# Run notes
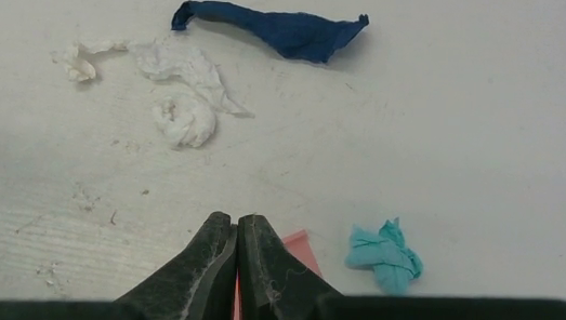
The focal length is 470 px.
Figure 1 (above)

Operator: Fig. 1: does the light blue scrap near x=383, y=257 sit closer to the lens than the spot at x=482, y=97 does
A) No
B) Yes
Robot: B
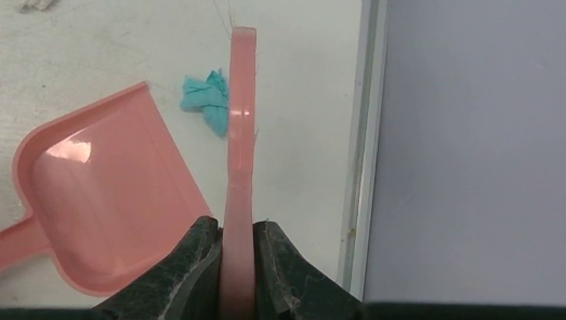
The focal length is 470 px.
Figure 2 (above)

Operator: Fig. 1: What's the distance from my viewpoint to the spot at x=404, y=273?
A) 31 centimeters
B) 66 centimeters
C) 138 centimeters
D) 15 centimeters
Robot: A
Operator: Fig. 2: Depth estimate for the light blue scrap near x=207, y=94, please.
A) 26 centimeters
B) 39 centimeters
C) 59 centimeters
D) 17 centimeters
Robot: B
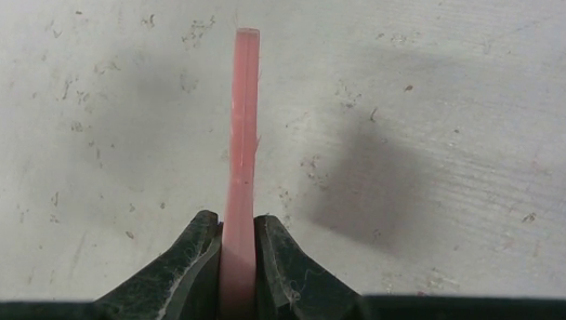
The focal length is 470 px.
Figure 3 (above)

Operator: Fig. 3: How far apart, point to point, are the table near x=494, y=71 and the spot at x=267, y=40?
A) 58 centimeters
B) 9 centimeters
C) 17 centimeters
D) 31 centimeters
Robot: C
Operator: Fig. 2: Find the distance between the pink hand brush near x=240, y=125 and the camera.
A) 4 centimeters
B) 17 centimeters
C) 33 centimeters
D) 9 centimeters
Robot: B
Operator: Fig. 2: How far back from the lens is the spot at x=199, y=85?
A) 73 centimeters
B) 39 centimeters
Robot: B
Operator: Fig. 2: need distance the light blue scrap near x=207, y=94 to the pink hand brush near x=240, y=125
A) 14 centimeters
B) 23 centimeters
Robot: B
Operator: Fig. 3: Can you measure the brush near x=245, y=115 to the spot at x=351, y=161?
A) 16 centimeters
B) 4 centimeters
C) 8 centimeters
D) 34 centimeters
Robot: A
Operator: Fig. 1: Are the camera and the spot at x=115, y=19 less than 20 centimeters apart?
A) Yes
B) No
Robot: B
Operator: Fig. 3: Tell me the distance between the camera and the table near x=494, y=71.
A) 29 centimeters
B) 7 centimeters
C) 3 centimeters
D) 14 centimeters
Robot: A
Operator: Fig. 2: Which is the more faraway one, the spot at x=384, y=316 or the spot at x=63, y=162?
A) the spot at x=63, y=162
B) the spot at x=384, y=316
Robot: A
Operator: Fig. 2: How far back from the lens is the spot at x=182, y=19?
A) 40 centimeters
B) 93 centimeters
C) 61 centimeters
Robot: A
